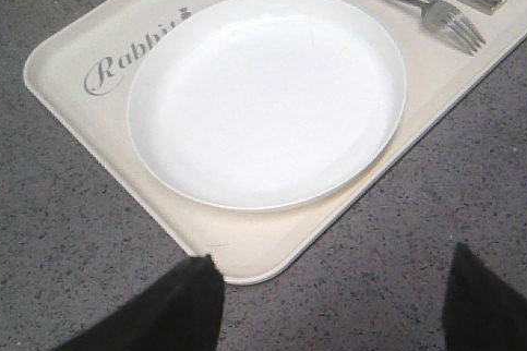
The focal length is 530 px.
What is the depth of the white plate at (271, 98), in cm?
34.9
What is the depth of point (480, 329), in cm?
10.1
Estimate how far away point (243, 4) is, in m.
0.399
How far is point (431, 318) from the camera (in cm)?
28.6
